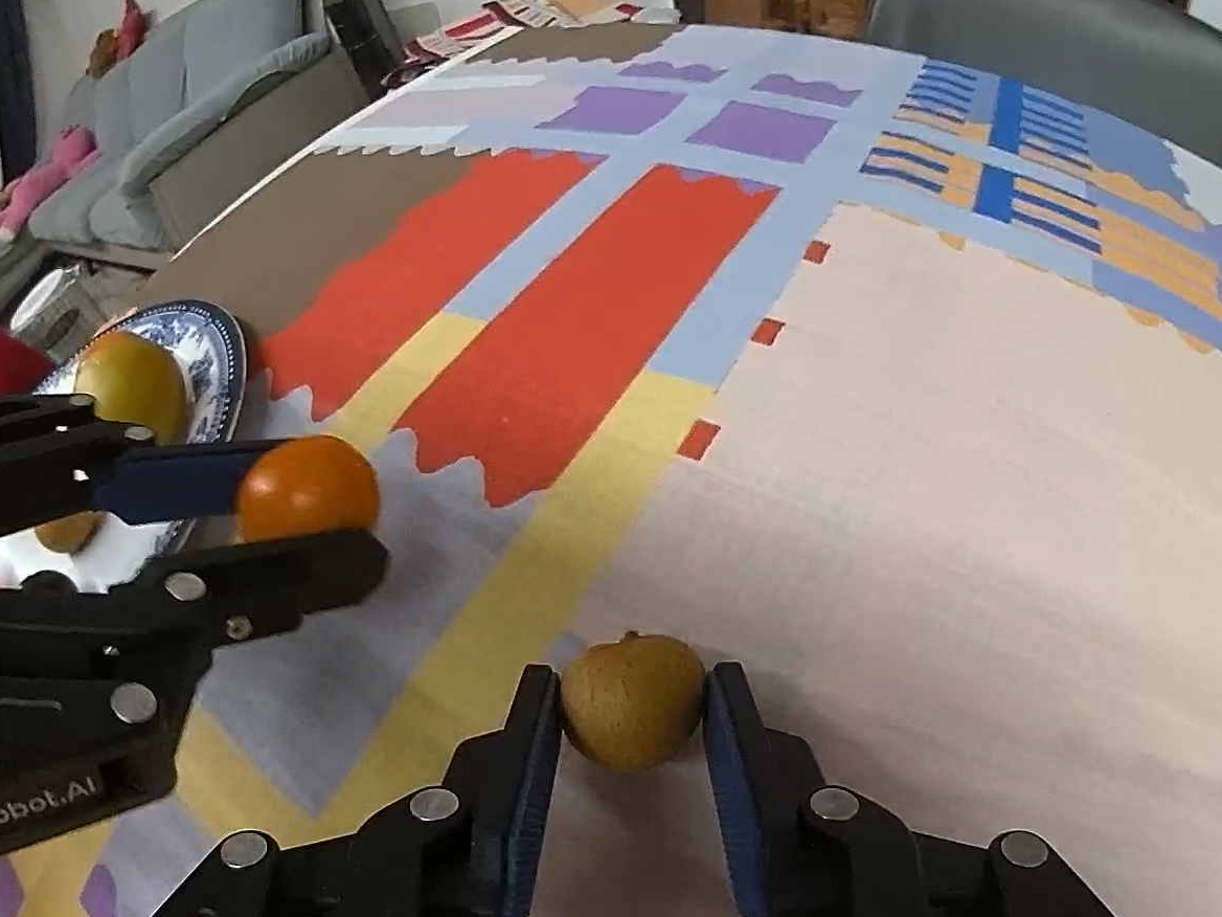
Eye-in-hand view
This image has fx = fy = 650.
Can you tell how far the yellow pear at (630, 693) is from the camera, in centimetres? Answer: The depth is 10.3 cm.
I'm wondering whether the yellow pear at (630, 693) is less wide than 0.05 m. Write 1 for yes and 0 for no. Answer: 1
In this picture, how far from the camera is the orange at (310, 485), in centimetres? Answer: Maybe 12.2 cm.
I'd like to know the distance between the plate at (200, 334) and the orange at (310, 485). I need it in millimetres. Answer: Close to 173 mm.
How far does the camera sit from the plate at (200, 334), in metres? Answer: It's 0.226 m away.
